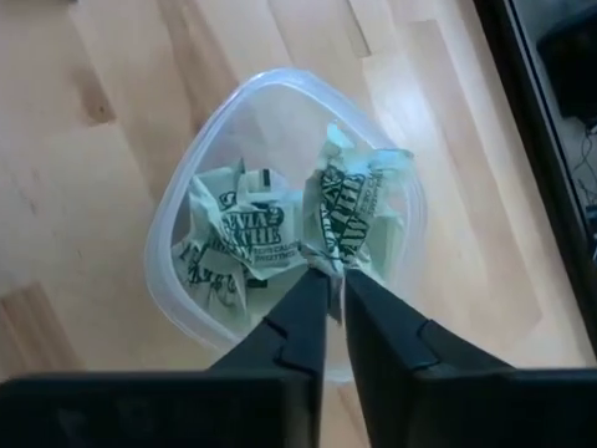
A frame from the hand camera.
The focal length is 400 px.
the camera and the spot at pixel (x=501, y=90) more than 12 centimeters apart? Yes
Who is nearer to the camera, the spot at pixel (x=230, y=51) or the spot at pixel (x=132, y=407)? spot at pixel (x=132, y=407)
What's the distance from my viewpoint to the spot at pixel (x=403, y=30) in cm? 24.5
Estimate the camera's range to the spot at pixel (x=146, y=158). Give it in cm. 15.3
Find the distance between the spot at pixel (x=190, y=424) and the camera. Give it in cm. 3.6
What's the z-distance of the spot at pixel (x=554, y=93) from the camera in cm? 220.1
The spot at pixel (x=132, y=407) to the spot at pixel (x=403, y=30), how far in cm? 26.1
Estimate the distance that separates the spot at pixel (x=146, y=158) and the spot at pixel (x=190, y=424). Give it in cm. 13.3
